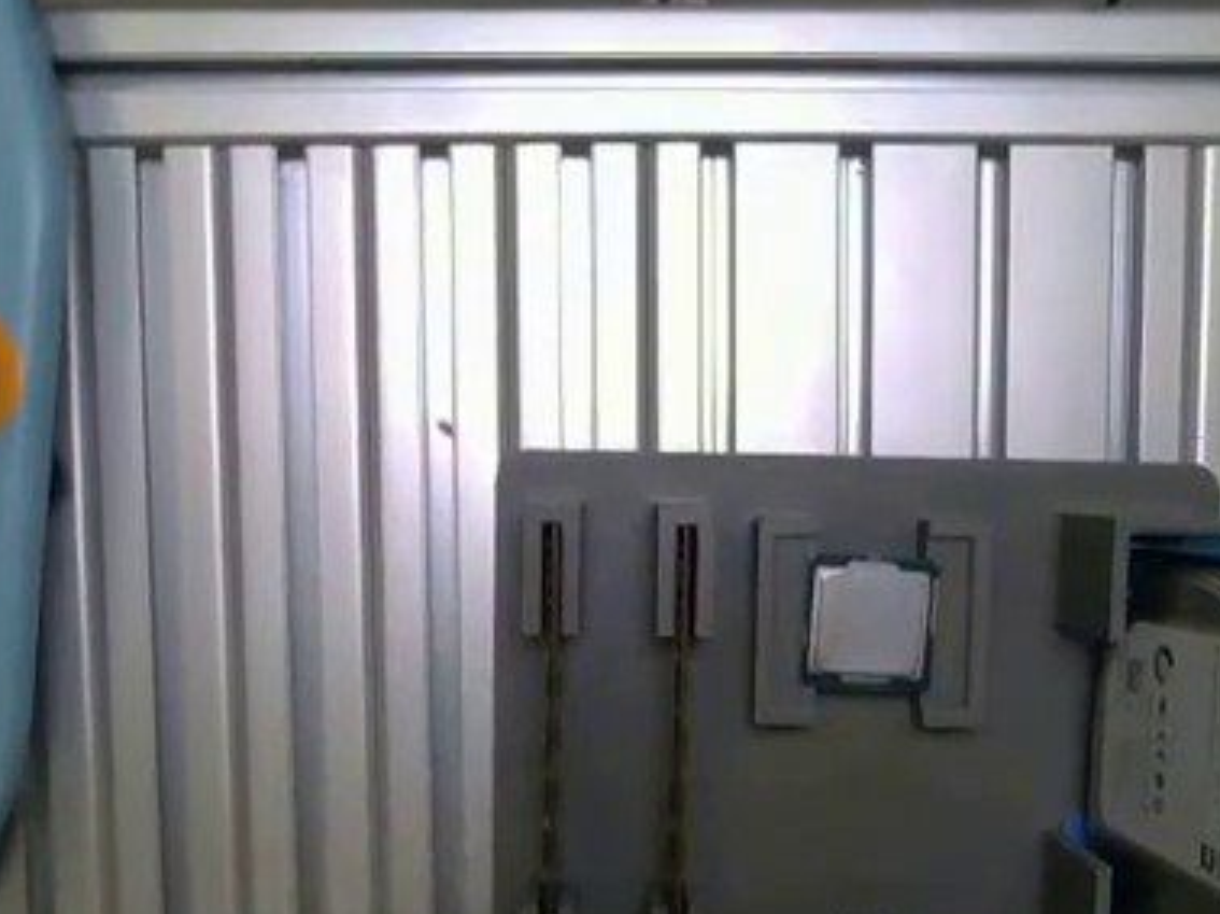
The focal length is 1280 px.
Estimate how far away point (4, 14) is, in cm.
32.3
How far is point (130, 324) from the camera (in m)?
0.360
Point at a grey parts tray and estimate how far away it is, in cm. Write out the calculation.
Location: (895, 802)
Edge pixels: (498, 778), (1082, 786)
Span in the image = √((1082 − 498)² + (786 − 778)²) = 584 px
Physical span ≈ 16.9 cm
Depth = focal length × physical span / span in the image = 1280 × 16.9 / 584 = 37.0 cm
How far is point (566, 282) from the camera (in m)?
0.363
